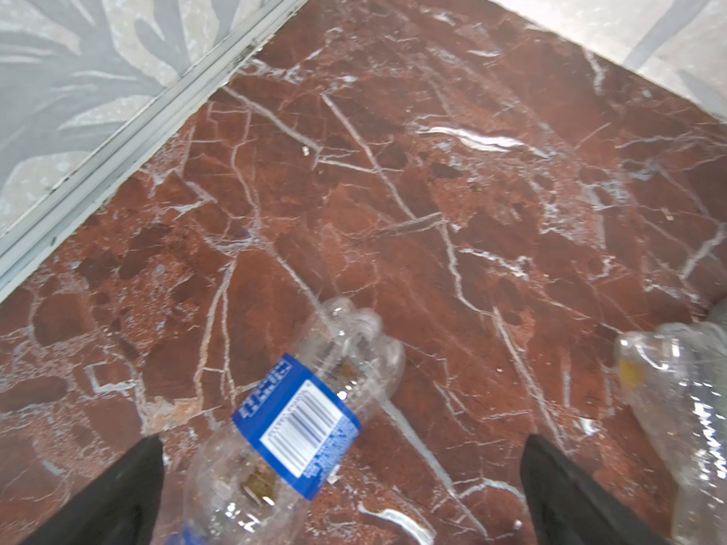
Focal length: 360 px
**Determine if the end effector, advanced 0.1 m along its pointing direction, would still be short of the bottle at column 296, row 430.**
No

**Left/right offset of the bottle at column 296, row 430 with respect to the end effector (m)?**
Left by 0.020 m

